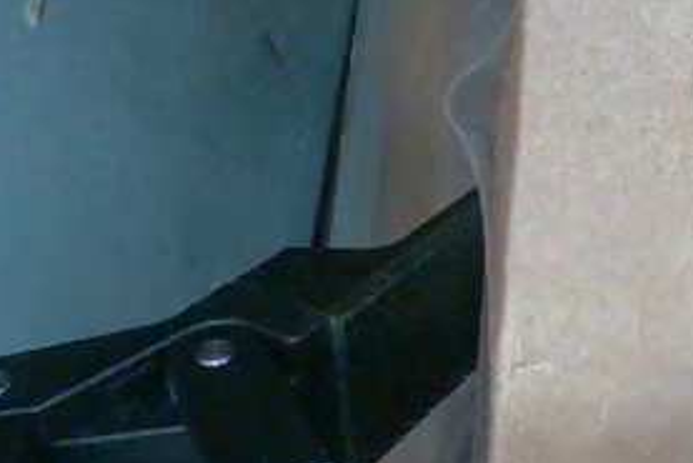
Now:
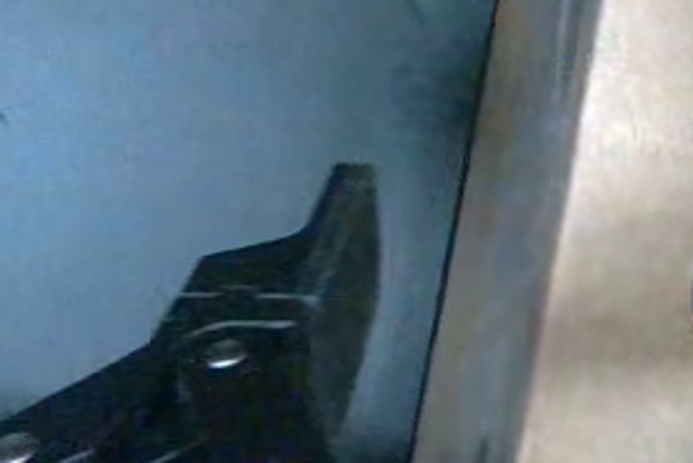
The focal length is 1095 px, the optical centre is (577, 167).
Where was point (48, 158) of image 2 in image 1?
out of view
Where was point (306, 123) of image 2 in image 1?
[170, 158]
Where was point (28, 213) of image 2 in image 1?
out of view
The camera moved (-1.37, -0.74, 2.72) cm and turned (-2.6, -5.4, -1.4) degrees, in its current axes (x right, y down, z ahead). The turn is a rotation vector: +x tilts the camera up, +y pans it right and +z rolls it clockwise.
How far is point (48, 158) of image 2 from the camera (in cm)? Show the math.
Match in image 1: out of view, so can't triangulate
Depth ≈ 27.6 cm
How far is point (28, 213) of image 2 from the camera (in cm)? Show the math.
Match in image 1: out of view, so can't triangulate
Depth ≈ 27.8 cm
